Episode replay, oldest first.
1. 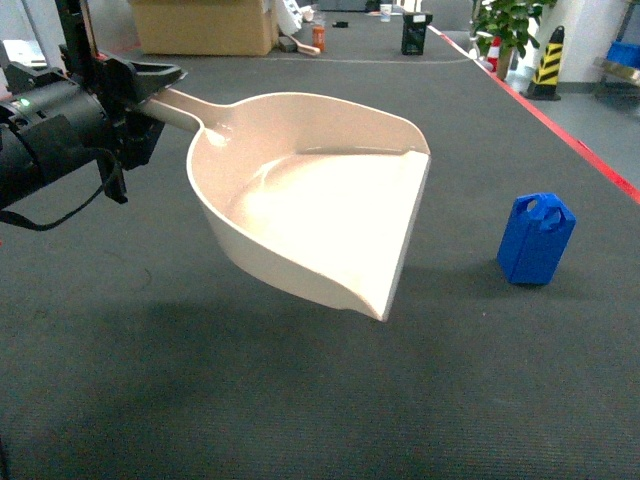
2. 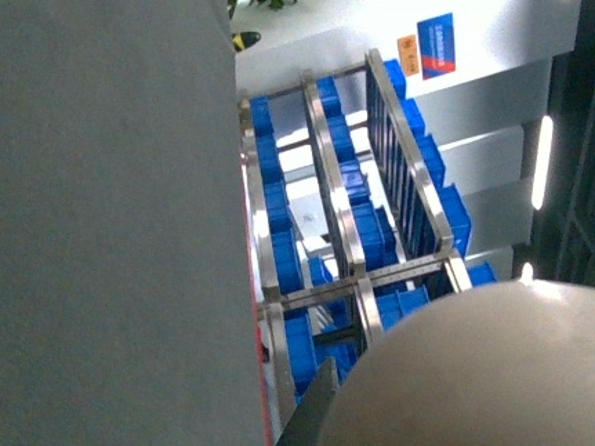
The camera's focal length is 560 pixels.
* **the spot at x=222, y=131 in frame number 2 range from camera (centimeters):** 97
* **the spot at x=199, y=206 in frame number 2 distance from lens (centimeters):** 72
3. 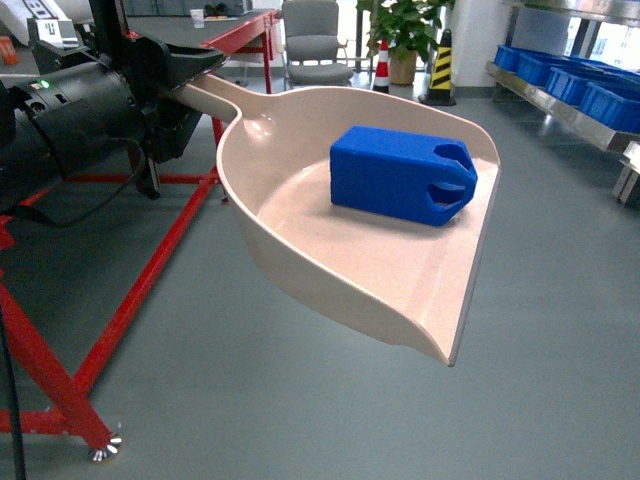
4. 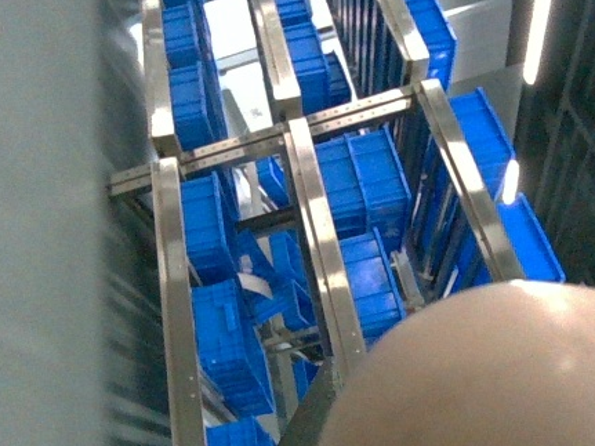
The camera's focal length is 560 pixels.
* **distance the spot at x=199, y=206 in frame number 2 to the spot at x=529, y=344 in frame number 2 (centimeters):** 66
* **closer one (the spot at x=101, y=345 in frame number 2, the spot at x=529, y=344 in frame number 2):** spot at x=529, y=344 in frame number 2
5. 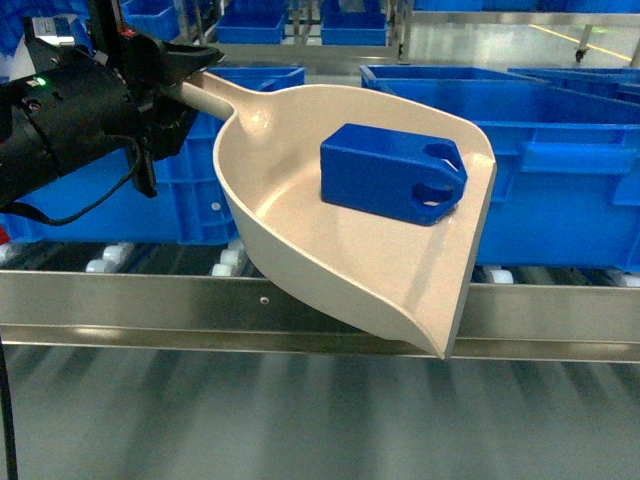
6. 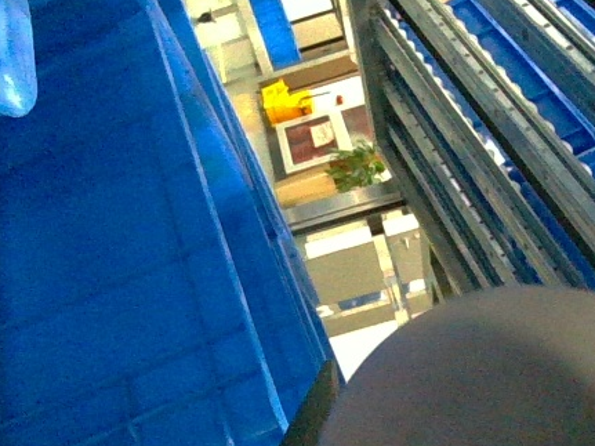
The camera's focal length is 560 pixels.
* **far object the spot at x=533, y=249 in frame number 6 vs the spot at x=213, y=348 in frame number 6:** spot at x=533, y=249 in frame number 6
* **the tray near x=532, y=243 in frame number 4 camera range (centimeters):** 179
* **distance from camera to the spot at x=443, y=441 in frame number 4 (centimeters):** 7
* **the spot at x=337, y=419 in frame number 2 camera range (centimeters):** 8
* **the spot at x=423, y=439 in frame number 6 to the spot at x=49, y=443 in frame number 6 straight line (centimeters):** 30
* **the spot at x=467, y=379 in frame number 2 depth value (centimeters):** 7
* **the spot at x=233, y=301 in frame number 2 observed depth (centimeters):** 75
